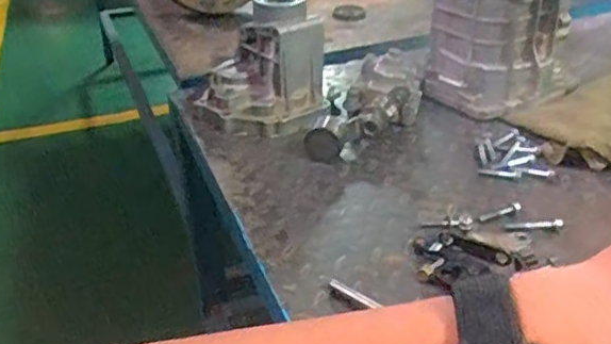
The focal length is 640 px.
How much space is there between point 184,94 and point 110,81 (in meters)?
1.338

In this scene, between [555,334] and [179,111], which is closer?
[555,334]

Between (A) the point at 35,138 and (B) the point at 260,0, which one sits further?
(A) the point at 35,138

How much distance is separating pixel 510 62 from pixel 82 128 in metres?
1.574

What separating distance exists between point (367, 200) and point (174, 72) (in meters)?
0.457

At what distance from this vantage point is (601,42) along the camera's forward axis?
101.2cm

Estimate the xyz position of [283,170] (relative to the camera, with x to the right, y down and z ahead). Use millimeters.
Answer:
(-26, -1, 757)

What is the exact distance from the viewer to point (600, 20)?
3.507ft

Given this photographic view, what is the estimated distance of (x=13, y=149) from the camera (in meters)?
1.914

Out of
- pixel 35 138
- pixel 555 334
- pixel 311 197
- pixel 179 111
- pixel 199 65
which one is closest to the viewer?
pixel 555 334

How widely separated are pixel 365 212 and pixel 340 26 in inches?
20.73

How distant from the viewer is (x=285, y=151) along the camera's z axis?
0.800 metres

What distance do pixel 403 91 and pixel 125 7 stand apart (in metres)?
1.295

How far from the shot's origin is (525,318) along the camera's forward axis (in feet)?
0.762

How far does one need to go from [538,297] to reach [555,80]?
26.21 inches

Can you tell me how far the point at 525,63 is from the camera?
2.671ft

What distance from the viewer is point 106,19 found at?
187.9cm

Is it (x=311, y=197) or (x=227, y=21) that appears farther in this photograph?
(x=227, y=21)

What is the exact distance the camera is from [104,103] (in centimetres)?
222.7

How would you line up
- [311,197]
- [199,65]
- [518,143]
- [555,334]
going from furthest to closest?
[199,65]
[518,143]
[311,197]
[555,334]

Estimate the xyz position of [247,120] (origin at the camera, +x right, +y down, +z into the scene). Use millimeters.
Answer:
(-74, -65, 803)

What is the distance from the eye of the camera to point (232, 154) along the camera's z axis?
79.3 centimetres

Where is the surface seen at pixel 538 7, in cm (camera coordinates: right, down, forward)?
(28.4, -20.0, 78.3)
